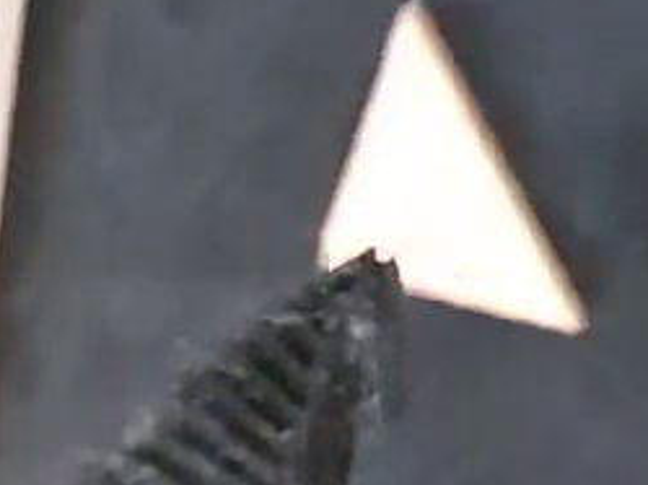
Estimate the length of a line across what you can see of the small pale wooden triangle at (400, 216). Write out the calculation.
Real size ≈ 2.8 cm
Endpoints: (322, 257), (503, 162)
Size in pixels = √((503 - 322)² + (257 - 162)²) = 204 px
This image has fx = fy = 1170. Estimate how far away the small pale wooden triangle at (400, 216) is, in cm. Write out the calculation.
Depth = focal length × real size / size in pixels = 1170 × 2.8 / 204 = 16.1 cm
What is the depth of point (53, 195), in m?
0.152
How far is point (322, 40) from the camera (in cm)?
14.2
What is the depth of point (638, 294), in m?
0.158
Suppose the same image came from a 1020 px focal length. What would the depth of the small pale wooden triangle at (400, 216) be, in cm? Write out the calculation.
Depth = focal length × real size / size in pixels = 1020 × 2.8 / 204 = 14.0 cm
